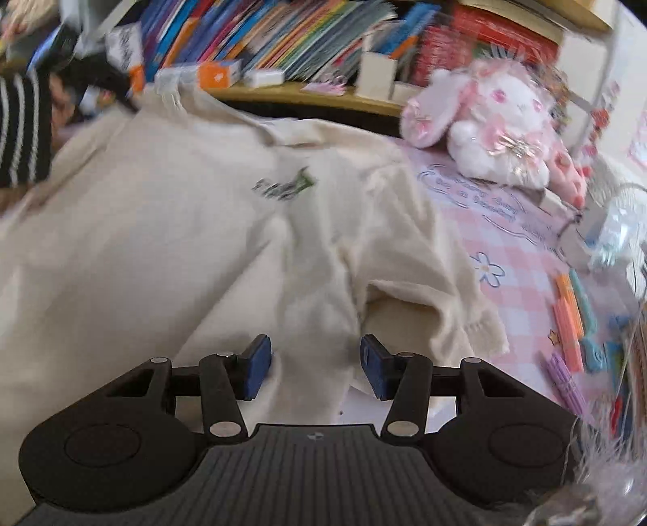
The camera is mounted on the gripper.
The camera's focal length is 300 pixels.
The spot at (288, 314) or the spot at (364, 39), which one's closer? The spot at (288, 314), I think.
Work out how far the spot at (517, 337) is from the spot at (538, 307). Roughly 5.1 centimeters.
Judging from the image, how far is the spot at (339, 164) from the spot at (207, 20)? Straight line: 41.2 centimeters.
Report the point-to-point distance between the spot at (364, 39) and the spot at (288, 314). Just about 45.5 centimeters.
